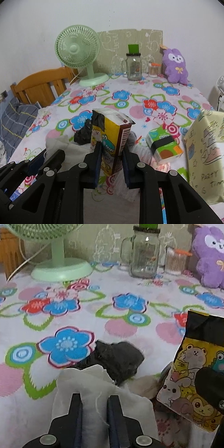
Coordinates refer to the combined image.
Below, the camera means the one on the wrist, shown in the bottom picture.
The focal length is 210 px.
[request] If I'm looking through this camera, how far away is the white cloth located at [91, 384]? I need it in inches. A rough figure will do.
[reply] 5 inches.
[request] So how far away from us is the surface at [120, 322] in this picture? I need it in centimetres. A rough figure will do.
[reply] 35 centimetres.
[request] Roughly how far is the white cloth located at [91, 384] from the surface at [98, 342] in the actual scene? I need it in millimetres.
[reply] 129 millimetres.
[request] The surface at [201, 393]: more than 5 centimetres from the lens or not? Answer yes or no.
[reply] Yes.
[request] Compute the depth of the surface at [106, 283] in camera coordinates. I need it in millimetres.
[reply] 496 millimetres.
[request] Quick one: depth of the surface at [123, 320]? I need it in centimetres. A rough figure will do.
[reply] 36 centimetres.
